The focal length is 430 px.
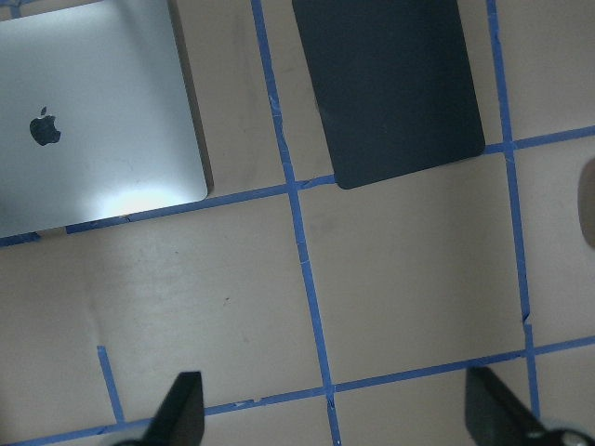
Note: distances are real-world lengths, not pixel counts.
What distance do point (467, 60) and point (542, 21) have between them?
0.291 ft

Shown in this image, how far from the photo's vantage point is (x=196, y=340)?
49.3 centimetres

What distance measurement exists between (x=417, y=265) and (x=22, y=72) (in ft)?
1.529

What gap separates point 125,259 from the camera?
1.567 feet

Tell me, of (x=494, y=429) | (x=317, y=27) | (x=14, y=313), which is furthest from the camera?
(x=14, y=313)

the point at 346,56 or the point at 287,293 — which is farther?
the point at 287,293

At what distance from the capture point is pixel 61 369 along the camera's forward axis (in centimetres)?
49.5

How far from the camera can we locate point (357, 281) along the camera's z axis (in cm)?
48.7

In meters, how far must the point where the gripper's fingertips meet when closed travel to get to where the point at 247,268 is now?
0.329

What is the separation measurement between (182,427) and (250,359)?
0.389 metres

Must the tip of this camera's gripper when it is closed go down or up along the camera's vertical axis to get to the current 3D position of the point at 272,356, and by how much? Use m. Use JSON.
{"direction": "down", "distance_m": 0.096}

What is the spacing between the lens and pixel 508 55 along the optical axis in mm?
453

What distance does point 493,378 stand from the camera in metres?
0.133

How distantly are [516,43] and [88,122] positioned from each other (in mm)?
455

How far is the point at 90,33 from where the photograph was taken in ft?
1.438

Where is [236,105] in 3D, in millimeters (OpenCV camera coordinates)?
(-66, -124, 456)

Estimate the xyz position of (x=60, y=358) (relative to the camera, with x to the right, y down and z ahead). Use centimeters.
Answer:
(-27.3, 15.5, 49.3)

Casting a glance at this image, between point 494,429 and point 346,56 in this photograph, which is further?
point 346,56

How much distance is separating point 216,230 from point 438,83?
284 millimetres

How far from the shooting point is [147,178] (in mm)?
459

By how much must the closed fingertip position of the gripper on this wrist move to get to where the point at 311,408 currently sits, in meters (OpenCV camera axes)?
(0.003, 0.160, 0.348)

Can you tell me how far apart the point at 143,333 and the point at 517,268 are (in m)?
0.429

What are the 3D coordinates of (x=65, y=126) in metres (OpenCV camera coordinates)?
(-0.244, -0.101, 0.451)

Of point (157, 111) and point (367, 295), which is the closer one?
point (157, 111)

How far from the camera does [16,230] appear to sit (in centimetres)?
46.5

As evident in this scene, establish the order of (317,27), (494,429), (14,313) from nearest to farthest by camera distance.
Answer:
(494,429) < (317,27) < (14,313)

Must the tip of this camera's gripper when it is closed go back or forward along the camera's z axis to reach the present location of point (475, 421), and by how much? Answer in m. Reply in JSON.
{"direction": "back", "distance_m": 0.023}
